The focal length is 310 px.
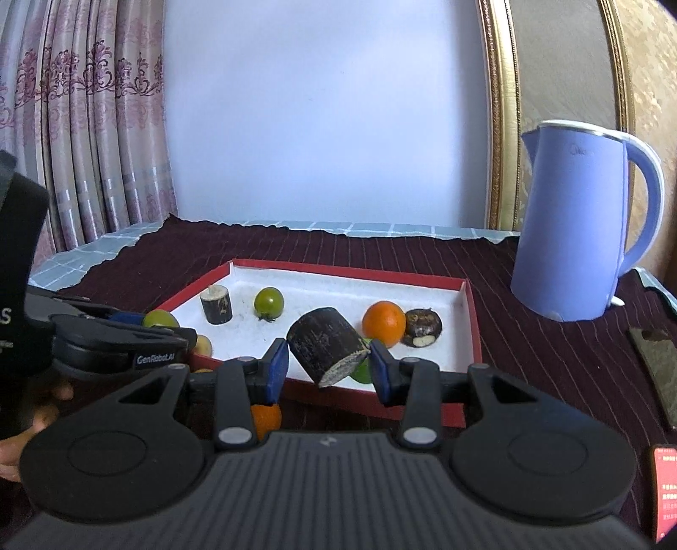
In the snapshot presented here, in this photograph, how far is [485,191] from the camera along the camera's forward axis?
77.5 centimetres

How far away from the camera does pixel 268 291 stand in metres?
0.34

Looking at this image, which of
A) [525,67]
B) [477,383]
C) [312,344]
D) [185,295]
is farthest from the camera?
[525,67]

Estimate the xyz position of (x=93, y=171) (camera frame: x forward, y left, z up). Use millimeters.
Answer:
(856, 840, 351)

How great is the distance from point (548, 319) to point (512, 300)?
0.06 m

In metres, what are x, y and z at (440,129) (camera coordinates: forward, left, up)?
(0.760, -0.304, 0.381)

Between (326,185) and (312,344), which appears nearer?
(312,344)

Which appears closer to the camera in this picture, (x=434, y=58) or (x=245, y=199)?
(x=434, y=58)

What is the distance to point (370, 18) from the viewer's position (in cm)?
69.4

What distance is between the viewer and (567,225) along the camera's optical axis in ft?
0.89

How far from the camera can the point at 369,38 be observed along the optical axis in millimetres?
722

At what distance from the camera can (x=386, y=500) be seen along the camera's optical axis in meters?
0.04

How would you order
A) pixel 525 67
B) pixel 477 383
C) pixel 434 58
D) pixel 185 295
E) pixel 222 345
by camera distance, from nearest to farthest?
pixel 477 383 → pixel 222 345 → pixel 185 295 → pixel 525 67 → pixel 434 58

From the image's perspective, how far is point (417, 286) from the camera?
14.07 inches

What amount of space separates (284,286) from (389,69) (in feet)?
2.32

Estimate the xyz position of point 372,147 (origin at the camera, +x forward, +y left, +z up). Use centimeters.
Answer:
(86.0, -12.8, 35.2)

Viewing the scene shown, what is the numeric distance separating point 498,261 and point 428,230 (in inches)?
8.12

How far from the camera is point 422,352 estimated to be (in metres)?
0.28

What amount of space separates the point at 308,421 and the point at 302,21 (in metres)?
1.05

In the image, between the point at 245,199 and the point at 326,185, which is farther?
the point at 245,199

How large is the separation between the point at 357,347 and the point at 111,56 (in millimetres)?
1308

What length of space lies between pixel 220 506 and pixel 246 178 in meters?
1.12

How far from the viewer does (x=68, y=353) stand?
0.334 ft
